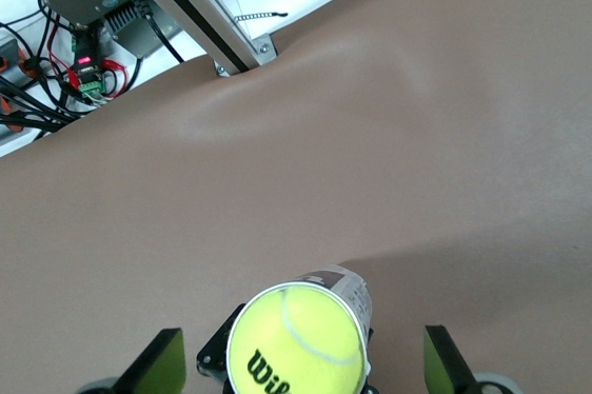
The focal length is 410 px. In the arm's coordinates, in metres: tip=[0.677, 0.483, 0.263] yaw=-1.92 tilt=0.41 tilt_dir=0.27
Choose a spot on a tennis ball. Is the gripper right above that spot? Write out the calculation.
Tennis ball: pixel (294, 352)
Where the gripper would land: (304, 333)
Gap right in the picture ≈ -0.001 m
Gap up in the picture ≈ -0.004 m
Picture right, in the arm's axes = (cos(yaw), sin(yaw)) = (cos(-1.92), sin(-1.92)) = (-0.342, -0.940)
Picture up, in the arm's axes = (-sin(yaw), cos(yaw)) = (0.940, -0.342)
Move = gap right * picture right + gap up * picture up = -0.001 * (-0.342, -0.940) + (-0.004) * (0.940, -0.342) = (-0.003, 0.002) m
Target = tip + move = (0.677, 0.483) + (-0.003, 0.002) = (0.674, 0.485) m
Distance to move = sqrt((-0.003)^2 + 0.002^2) = 0.004 m
Lined up (within 0.02 m)? 0.004 < 0.02, so yes
